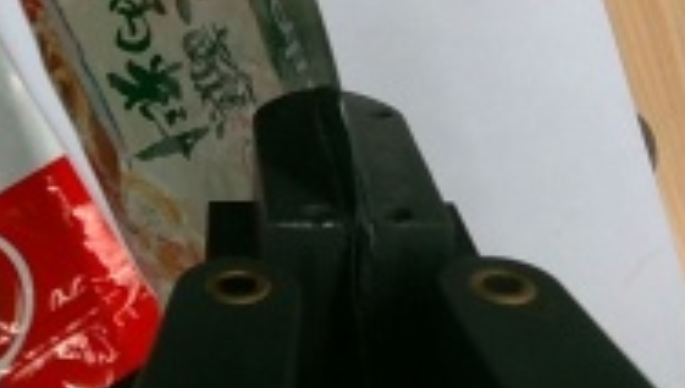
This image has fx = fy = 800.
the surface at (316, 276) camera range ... 8.4 centimeters
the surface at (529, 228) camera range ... 40.5 centimeters
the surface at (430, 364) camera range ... 8.0 centimeters
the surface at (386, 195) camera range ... 8.5 centimeters
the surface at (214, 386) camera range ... 6.0 centimeters
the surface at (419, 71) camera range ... 37.7 centimeters
